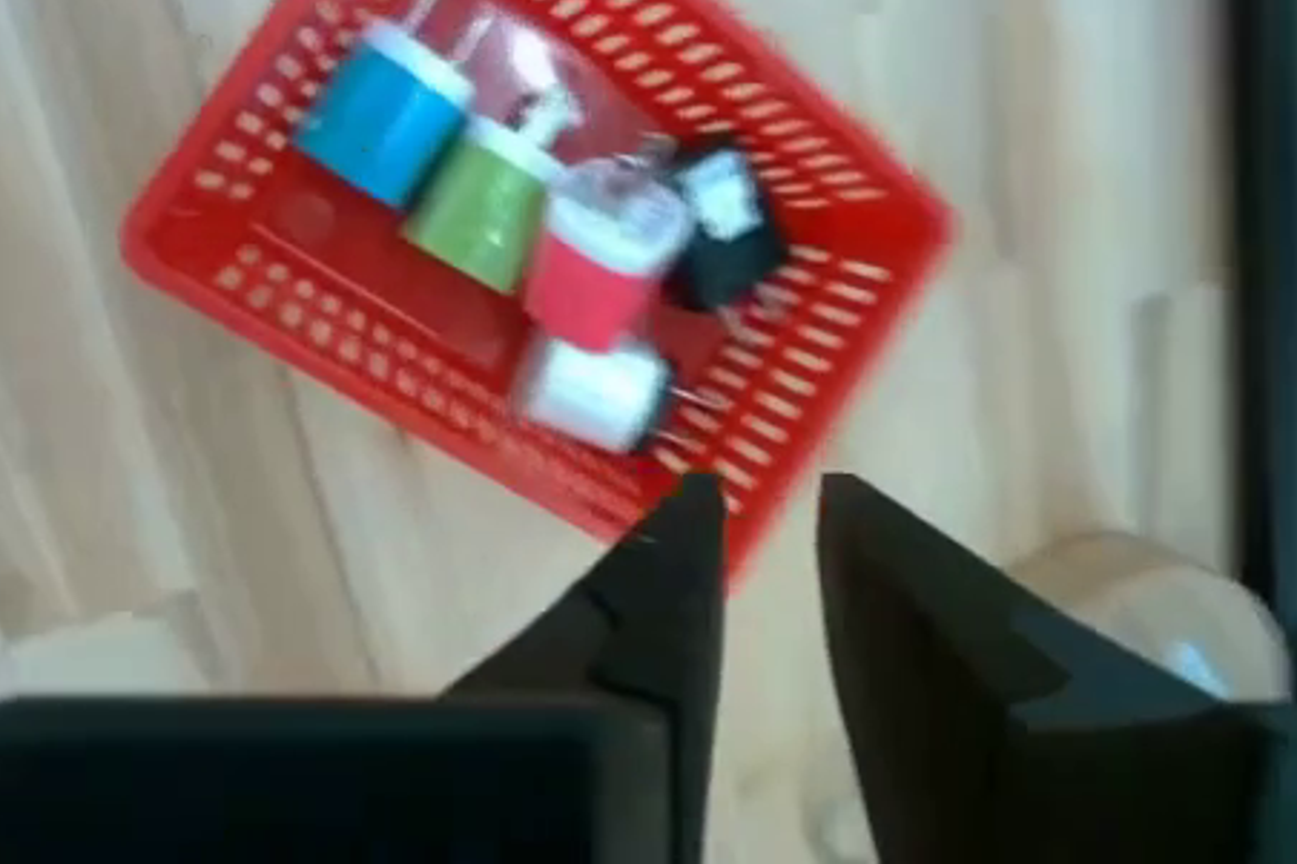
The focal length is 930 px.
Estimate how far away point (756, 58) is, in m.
0.21
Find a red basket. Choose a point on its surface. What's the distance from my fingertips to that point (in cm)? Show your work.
Where the fingertips would meet: pixel (771, 508), depth: about 10.9 cm
Red basket: pixel (259, 236), depth: about 22.1 cm
Forward = object depth - fingertip depth = 22.1 - 10.9 = 11.2 cm
Right of the fingertips: about -11.1 cm
Down from the fingertips: about -4.6 cm
Total distance = sqrt(forward^2 + right^2 + down^2) = sqrt(11.2^2 + (-11.1)^2 + (-4.6)^2) = 16.4 cm
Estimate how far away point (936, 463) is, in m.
0.31
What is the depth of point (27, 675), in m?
0.23
